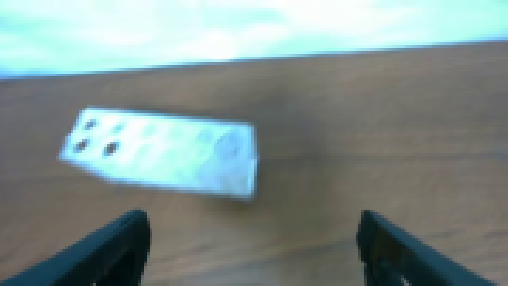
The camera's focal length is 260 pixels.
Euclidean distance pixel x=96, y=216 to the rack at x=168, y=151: 14.9 centimetres
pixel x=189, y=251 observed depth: 29.0 centimetres
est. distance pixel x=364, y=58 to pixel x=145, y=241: 39.5 centimetres
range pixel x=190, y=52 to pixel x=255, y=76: 10.1 centimetres
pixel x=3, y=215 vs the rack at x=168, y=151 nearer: the rack at x=168, y=151
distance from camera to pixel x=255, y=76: 38.3 centimetres
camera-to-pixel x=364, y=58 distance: 38.6 centimetres
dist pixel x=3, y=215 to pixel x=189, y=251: 24.0 centimetres
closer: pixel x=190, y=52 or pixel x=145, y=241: pixel x=145, y=241
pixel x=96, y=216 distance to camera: 31.1 centimetres
